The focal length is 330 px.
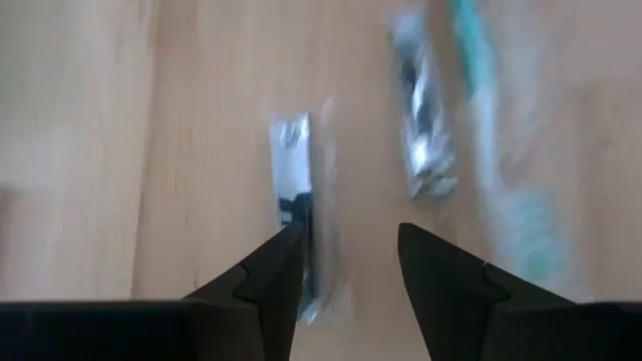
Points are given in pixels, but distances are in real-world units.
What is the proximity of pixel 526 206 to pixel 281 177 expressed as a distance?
0.097 metres

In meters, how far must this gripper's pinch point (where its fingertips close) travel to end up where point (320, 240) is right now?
0.027

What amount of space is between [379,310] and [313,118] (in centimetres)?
8.3

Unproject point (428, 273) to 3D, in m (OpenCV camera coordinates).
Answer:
(0.027, 0.023, 0.082)

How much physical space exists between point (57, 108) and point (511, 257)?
21.6 cm

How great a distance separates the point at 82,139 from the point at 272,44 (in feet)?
0.335

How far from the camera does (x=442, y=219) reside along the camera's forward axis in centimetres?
12.7

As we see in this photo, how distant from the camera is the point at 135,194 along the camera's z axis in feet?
0.484

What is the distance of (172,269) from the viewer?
0.462 feet

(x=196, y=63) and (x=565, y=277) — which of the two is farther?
(x=196, y=63)

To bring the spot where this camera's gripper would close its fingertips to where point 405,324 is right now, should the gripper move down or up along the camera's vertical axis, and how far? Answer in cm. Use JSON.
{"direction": "down", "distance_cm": 3.5}

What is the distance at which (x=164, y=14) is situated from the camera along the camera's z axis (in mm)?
157

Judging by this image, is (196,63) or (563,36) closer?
(563,36)

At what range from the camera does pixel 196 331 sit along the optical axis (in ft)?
0.122

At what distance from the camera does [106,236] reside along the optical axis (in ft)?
0.483

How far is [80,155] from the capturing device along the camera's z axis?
154mm

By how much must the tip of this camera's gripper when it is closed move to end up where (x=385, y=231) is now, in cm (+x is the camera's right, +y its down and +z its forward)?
(1.5, 0.0, 2.0)

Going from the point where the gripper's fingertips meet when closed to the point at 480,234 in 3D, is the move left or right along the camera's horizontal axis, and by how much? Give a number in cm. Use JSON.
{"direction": "right", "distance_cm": 5.1}

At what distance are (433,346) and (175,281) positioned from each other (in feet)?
0.358

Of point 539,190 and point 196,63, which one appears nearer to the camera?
point 539,190

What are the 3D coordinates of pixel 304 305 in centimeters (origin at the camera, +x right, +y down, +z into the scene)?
(-0.8, 4.9, 13.1)

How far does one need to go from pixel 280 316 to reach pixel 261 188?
0.073 metres

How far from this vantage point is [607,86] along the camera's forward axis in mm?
125

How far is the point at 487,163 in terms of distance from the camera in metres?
0.127

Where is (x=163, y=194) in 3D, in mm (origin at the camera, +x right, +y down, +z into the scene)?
(-72, 5, 146)
